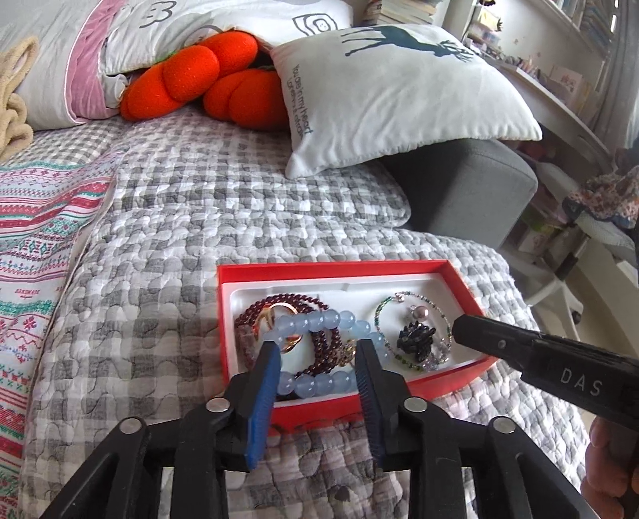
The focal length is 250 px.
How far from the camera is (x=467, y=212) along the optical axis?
0.394 meters

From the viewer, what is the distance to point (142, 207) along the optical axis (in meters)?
0.308

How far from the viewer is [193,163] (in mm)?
389

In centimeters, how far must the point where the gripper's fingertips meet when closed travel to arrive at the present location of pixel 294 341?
3.2

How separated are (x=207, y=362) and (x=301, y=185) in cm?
28.4

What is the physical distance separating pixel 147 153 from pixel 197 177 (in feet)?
0.437

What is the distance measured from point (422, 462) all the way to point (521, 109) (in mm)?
475

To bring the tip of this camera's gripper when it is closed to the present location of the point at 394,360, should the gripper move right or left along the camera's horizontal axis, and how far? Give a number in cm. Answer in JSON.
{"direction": "right", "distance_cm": 4.7}

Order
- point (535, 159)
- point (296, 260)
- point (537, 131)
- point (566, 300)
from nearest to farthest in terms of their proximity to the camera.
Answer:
point (296, 260) → point (537, 131) → point (566, 300) → point (535, 159)

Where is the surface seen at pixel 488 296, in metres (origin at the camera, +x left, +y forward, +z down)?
(-0.196, 0.301, 0.032)

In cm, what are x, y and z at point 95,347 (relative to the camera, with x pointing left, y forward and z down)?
(16.1, 15.9, 5.7)

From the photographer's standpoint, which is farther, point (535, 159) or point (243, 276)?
point (535, 159)

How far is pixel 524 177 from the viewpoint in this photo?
0.357 metres

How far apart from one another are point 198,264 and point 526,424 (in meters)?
0.328

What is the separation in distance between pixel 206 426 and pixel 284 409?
60mm

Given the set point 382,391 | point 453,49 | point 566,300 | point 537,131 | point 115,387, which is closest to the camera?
point 382,391

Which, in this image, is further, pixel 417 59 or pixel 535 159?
pixel 535 159

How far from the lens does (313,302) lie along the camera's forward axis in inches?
7.35

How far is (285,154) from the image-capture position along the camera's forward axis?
0.473 m

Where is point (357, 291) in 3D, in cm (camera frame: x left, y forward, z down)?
(-2.6, 20.7, 1.6)

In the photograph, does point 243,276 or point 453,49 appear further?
point 453,49

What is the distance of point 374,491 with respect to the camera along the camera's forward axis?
0.461 ft

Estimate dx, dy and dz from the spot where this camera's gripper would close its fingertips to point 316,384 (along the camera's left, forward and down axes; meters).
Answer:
(0.002, 0.008, 0.023)

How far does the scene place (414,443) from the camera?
0.065 metres

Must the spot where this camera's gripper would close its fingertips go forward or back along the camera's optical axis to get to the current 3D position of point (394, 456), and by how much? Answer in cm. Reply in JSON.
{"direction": "back", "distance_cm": 6.8}

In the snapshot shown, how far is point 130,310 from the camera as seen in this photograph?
18.9 centimetres

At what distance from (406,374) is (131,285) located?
217mm
